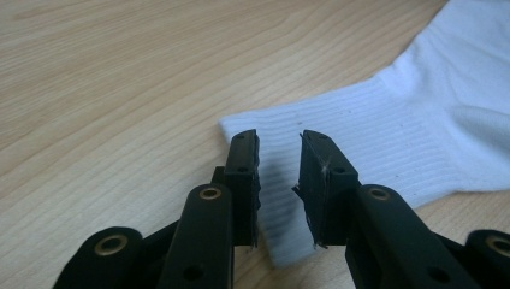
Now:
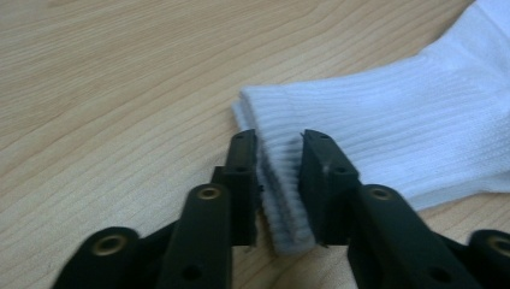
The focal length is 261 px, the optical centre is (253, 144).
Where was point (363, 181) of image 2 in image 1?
hidden
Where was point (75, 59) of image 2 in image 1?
[44, 74]
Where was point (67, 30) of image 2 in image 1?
[35, 44]
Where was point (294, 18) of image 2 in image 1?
[266, 29]
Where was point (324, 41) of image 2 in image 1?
[295, 51]
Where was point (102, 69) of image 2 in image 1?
[74, 83]
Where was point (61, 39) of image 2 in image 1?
[29, 53]
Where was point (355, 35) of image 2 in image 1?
[325, 44]
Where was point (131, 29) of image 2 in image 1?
[103, 42]
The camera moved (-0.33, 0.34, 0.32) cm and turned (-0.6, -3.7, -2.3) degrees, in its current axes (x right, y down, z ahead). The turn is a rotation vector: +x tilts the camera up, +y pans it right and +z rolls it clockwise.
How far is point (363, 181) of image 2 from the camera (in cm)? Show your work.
Same point in image 1: hidden, so can't triangulate
Estimated depth ≈ 9.9 cm
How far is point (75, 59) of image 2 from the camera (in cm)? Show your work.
Same point in image 1: (44, 74)
Lens distortion: small
With the camera's turn undone = (44, 74) rotated by (0.6, 3.7, 2.3) degrees = (73, 67)
Shift in y = 67 − 59 = 8 px, too small to triangulate
Estimated depth ≈ 14.9 cm
